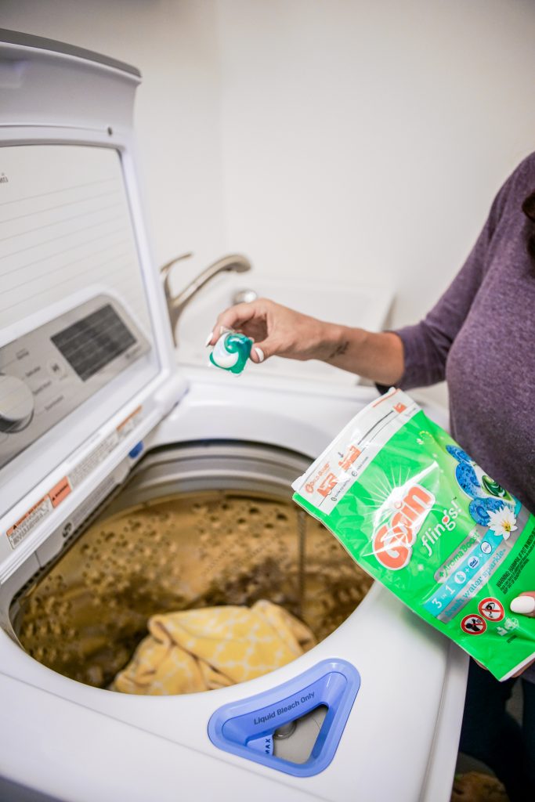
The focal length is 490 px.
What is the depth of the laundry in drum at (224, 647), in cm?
86.2
